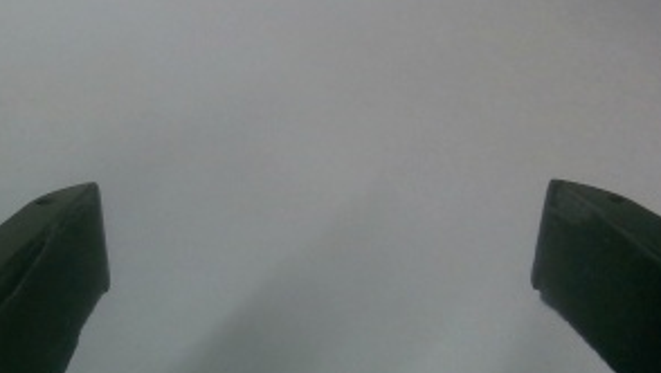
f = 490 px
So how far away from us is pixel (x=70, y=326) in this picture?
(a) 0.076 metres
(b) 0.126 metres
(c) 0.046 metres
a
So how far away from us is pixel (x=255, y=342) in this picture?
(a) 0.145 metres
(b) 0.091 metres
(c) 0.231 metres
a
So how far away from us is pixel (x=374, y=246) in this picture?
(a) 0.170 metres
(b) 0.259 metres
a
